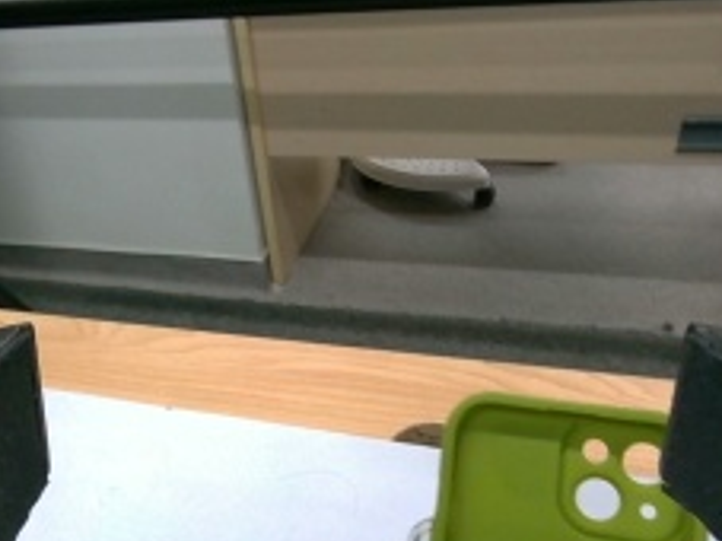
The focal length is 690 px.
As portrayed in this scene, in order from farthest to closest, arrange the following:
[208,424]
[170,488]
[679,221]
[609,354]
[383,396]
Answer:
[679,221], [609,354], [383,396], [208,424], [170,488]

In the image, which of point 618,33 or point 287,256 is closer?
point 618,33

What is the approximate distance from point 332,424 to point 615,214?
1628 mm

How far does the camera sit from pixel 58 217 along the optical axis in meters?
1.655

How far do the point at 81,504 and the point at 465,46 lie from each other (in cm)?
112.7

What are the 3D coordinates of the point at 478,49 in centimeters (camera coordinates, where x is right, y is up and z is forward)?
(20.3, 39.0, 127.3)

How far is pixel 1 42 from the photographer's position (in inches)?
56.32

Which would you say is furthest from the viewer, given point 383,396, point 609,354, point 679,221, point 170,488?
point 679,221

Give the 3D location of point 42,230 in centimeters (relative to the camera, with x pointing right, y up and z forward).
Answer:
(-81.0, 10.2, 169.1)

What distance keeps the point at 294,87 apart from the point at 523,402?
1248 mm

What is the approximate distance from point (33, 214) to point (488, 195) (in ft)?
3.925

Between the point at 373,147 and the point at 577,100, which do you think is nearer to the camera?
the point at 577,100

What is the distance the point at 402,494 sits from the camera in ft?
1.065

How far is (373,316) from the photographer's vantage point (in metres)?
1.540

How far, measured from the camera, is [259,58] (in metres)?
1.369

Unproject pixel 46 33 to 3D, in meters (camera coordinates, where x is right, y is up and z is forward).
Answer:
(-0.654, 0.492, 1.397)

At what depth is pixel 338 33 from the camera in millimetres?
1312

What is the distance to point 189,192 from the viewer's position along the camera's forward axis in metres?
1.542

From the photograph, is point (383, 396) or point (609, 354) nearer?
point (383, 396)

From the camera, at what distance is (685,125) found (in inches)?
50.03

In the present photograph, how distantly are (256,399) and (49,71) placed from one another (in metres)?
1.295

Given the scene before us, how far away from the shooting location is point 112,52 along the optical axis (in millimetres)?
1392

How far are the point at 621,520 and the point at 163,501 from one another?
0.695 feet
